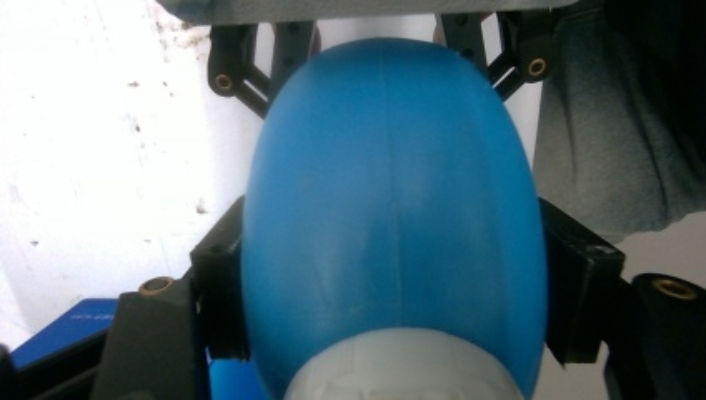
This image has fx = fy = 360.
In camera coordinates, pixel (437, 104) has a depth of 73 mm.
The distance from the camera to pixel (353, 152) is 69 mm.
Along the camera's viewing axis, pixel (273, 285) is 68 mm out.
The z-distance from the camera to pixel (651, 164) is 336 mm.
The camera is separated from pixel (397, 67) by 77 mm.
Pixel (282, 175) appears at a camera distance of 72 mm.
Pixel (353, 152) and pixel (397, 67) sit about 23 mm from each other.
